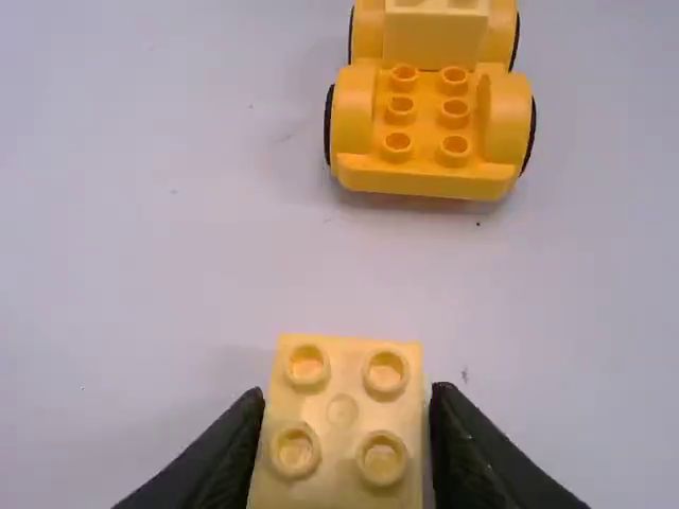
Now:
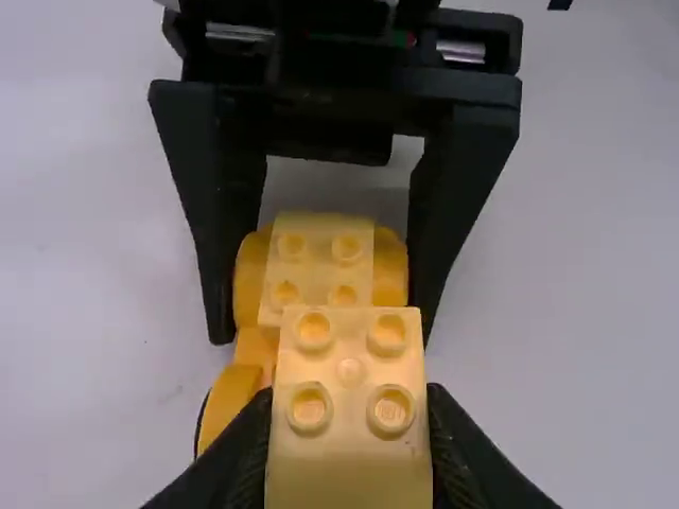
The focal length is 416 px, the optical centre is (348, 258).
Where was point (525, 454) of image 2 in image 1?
[628, 184]
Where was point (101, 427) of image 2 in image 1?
[218, 162]
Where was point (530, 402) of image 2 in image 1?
[629, 149]
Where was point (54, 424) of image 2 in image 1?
[176, 160]
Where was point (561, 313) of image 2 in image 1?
[654, 89]
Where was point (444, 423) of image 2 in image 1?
on the gripper
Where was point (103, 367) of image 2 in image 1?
[215, 123]
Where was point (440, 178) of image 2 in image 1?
moved
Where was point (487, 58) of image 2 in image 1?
out of view
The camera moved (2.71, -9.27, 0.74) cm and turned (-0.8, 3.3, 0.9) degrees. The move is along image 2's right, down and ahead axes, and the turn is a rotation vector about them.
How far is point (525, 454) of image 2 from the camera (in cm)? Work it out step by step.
Same point in image 1: (628, 184)
Lens distortion: small
Without the rotation = (628, 184) rotated by (0.8, -3.3, -0.9) degrees = (594, 177)
Shift in y = 177 - 454 = -277 px
Pixels from centre = 177 - 258 = -81 px
Depth = (focal length · move down - pixels from centre · move ahead) / shift = (416 · (-9.27) - (-81) · 0.74) / (-277) = (-3856.32 - (-59.94)) / (-277) = -3796.38 / (-277) = 13.7 cm
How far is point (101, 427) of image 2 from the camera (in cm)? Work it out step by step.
Same point in image 1: (218, 162)
Lens distortion: small
Without the rotation = (218, 162) rotated by (0.8, -3.3, -0.9) degrees = (189, 156)
Shift in y = 156 - 427 = -271 px
Pixels from centre = 156 - 258 = -102 px
Depth = (focal length · move down - pixels from centre · move ahead) / shift = (416 · (-9.27) - (-102) · 0.74) / (-271) = (-3856.32 - (-75.48)) / (-271) = -3780.84 / (-271) = 14.0 cm
